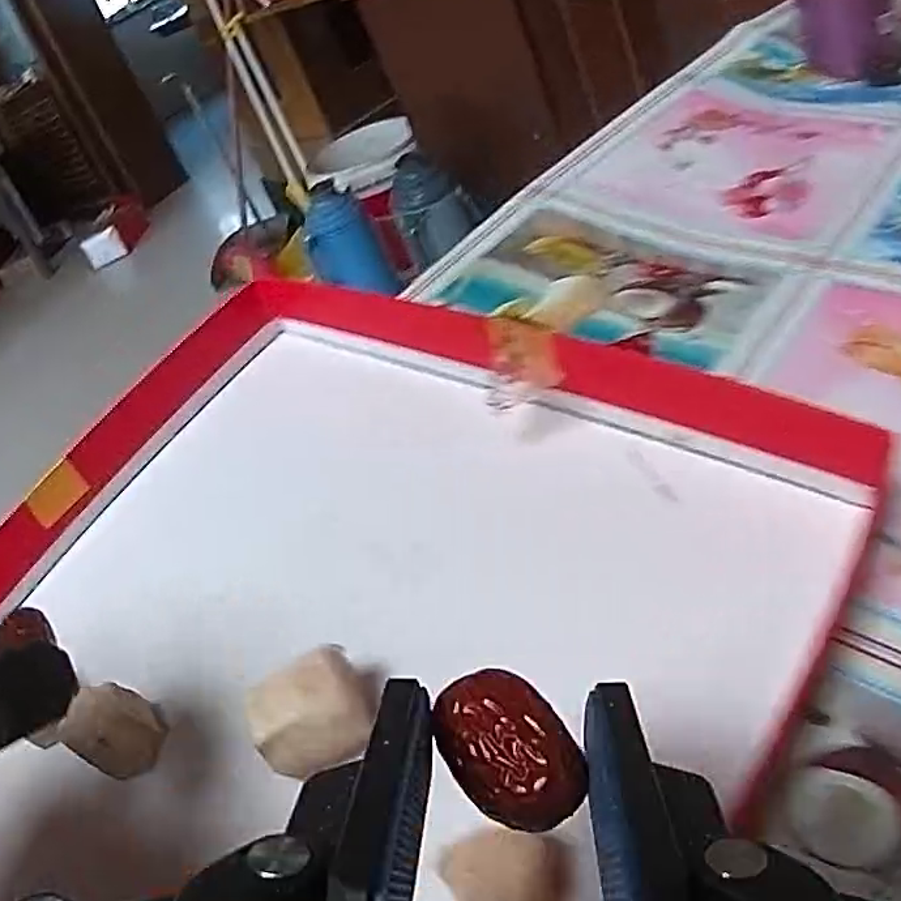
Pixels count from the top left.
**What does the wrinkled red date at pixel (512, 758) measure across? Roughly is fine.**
17 mm.

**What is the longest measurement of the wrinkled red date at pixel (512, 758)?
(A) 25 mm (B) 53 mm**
A

